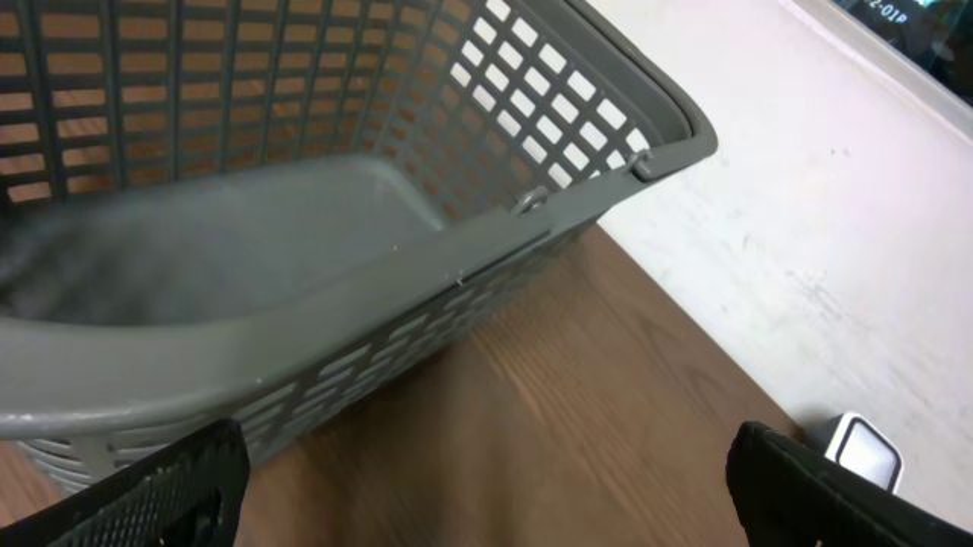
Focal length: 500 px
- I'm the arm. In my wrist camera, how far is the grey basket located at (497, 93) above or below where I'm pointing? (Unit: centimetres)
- In the gripper frame, the vertical correction needed to align with the grey basket located at (497, 93) is 2.3 cm up.
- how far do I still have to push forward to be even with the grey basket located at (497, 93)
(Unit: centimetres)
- Only counting the approach direction, the grey basket located at (497, 93) is forward of the fingertip plane by 39.9 cm.
